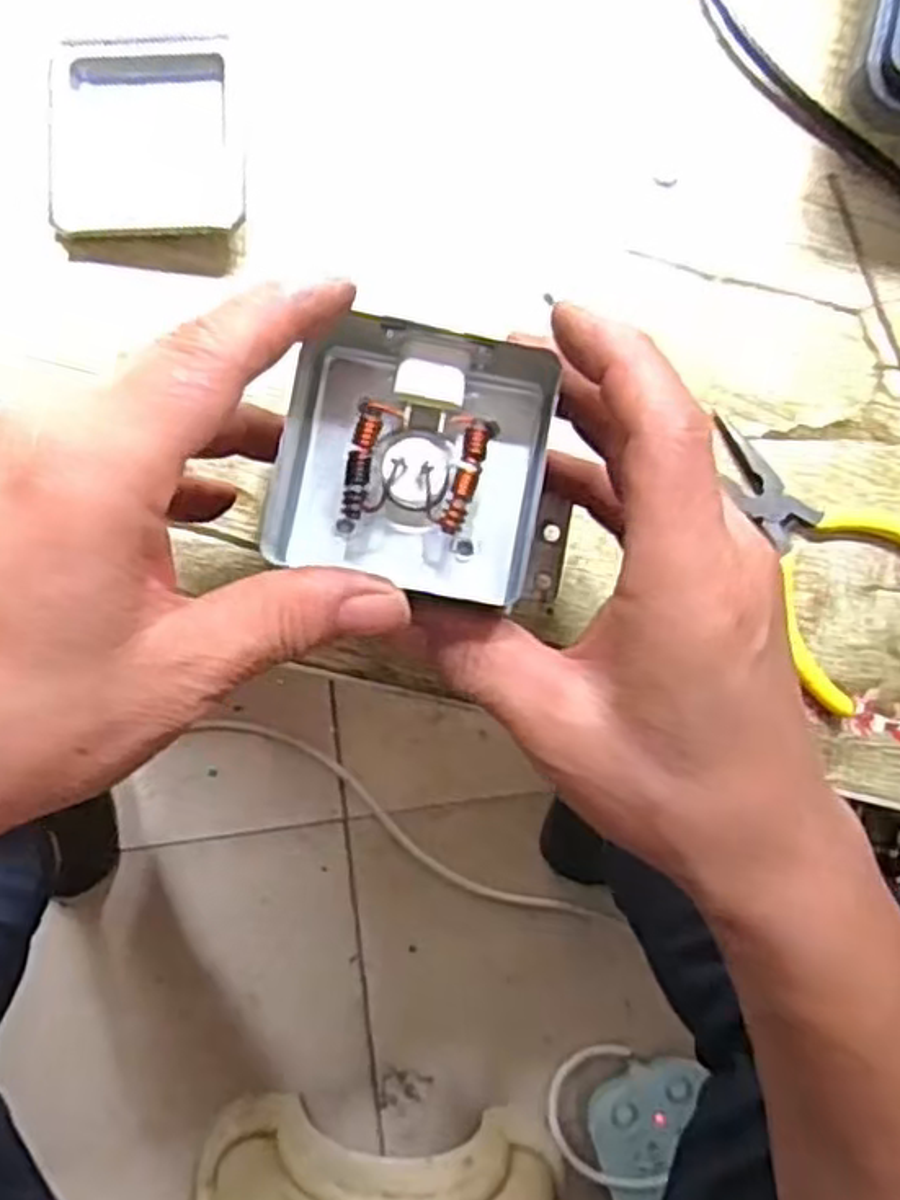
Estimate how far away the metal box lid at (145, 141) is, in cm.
35.8
